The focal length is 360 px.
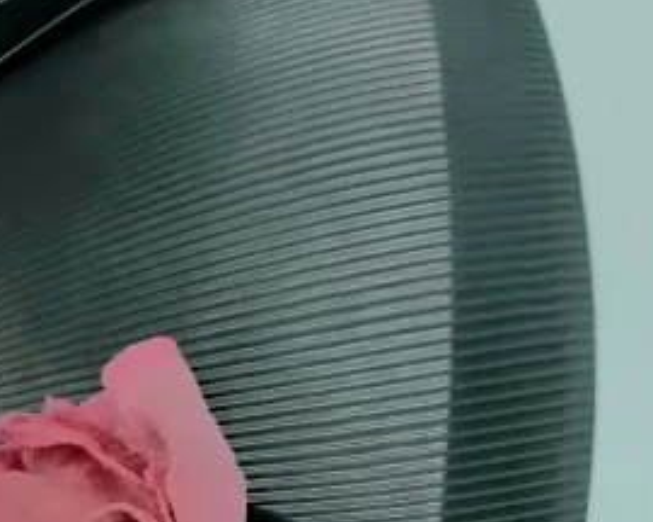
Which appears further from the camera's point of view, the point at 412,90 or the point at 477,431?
the point at 412,90

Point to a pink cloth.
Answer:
(73, 494)

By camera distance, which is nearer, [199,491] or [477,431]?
[199,491]

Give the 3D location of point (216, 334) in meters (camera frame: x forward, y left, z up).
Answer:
(0.114, 0.035, -0.023)

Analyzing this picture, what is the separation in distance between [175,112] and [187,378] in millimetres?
104

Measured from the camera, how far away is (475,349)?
11.4 cm

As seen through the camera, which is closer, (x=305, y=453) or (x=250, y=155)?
(x=305, y=453)

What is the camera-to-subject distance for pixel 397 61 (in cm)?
14.5

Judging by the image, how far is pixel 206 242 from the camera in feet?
0.41

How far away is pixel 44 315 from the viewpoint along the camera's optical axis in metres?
0.11

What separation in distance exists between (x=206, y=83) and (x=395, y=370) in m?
0.12

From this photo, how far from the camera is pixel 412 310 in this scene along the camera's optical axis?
0.12 metres

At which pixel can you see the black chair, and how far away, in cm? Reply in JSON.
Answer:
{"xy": [240, 158], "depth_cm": 13.2}

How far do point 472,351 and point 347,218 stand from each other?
0.06m

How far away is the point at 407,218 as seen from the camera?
0.13m

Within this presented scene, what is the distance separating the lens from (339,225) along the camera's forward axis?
0.13 meters

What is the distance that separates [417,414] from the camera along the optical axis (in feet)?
0.35

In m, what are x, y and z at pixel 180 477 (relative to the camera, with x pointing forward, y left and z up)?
(0.075, 0.035, -0.054)

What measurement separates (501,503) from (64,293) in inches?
6.73
